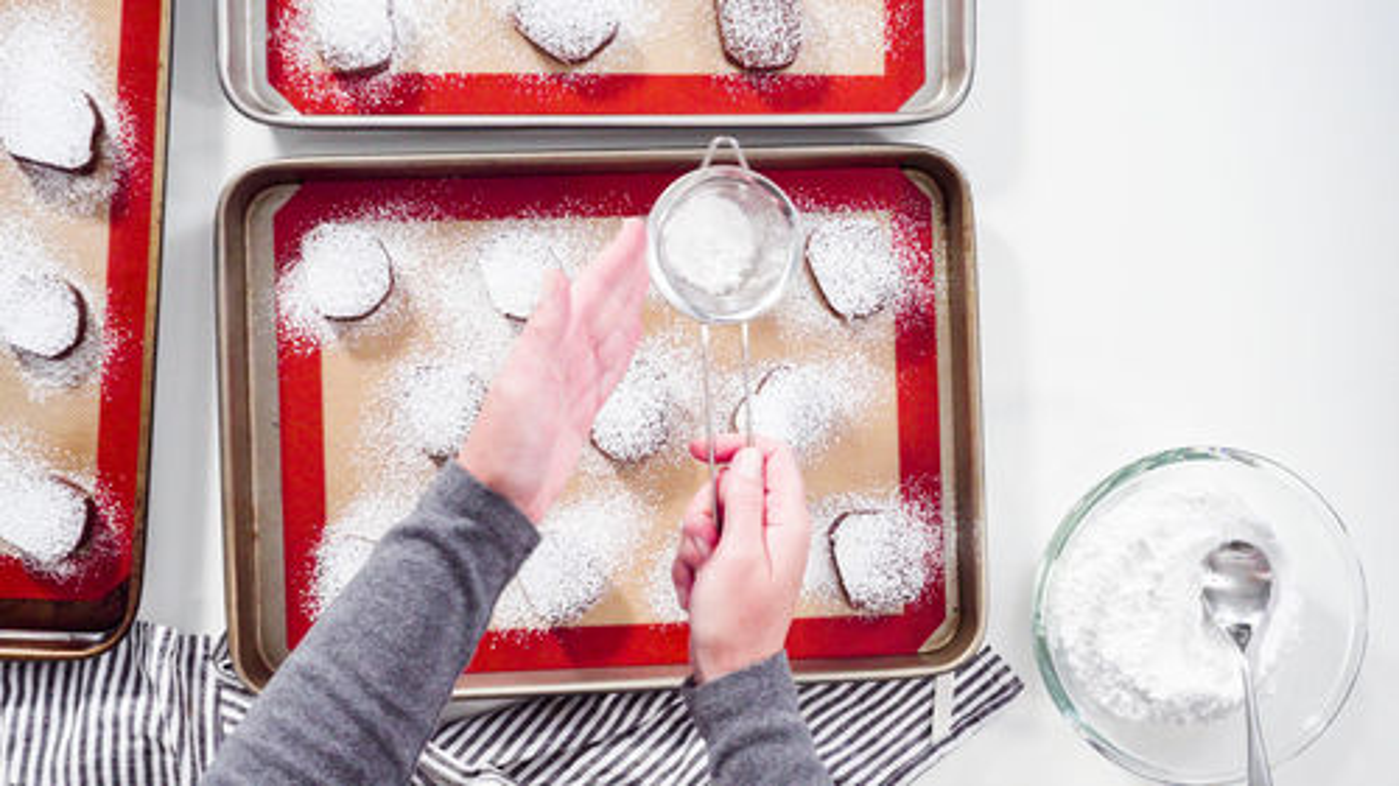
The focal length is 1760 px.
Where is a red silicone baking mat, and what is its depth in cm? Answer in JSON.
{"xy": [608, 199], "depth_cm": 106.5}
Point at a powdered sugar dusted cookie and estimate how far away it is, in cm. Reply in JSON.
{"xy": [636, 415], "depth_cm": 104.6}
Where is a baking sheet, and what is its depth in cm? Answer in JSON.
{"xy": [619, 619], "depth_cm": 106.9}
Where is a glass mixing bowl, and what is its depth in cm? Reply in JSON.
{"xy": [1294, 669], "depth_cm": 107.1}
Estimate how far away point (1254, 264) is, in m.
1.123
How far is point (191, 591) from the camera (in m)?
1.065
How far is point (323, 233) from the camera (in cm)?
105.2
